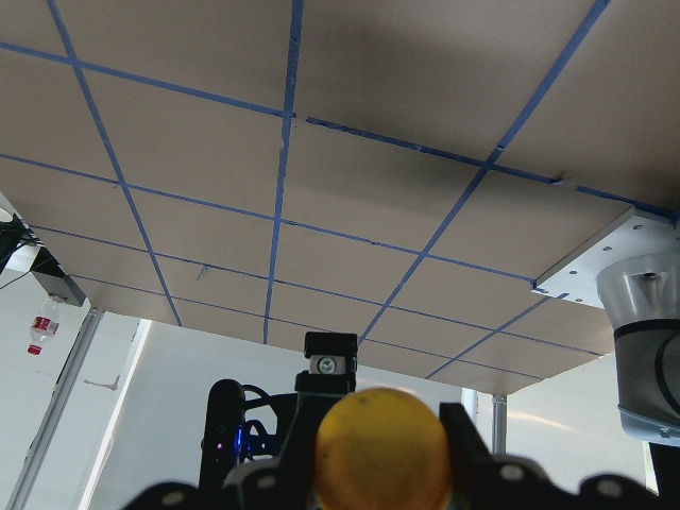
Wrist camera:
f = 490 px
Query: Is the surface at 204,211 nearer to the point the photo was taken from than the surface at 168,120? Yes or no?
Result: no
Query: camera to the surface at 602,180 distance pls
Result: 22.5 inches, roughly.
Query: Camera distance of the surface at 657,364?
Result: Close to 23.5 inches.
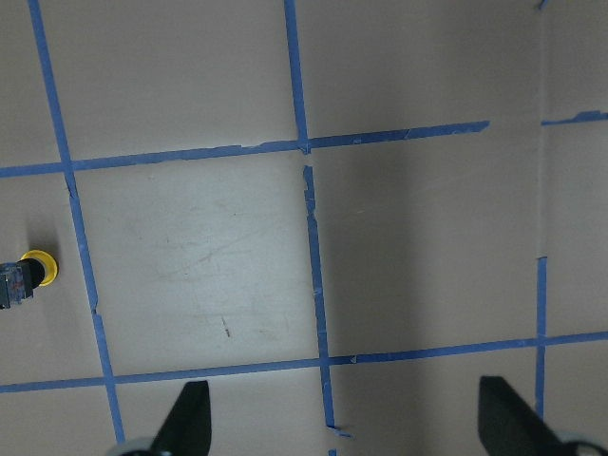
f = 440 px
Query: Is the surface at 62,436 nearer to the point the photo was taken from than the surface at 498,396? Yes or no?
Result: no
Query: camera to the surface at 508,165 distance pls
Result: 17.7 inches, roughly.
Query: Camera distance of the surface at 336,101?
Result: Close to 17.2 inches.
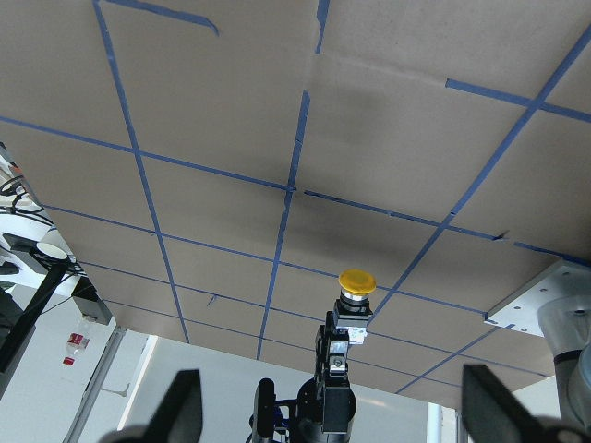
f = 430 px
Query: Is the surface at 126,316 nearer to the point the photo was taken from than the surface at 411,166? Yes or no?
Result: no
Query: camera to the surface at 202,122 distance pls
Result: 22.5 inches, roughly.
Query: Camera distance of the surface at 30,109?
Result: Close to 24.3 inches.
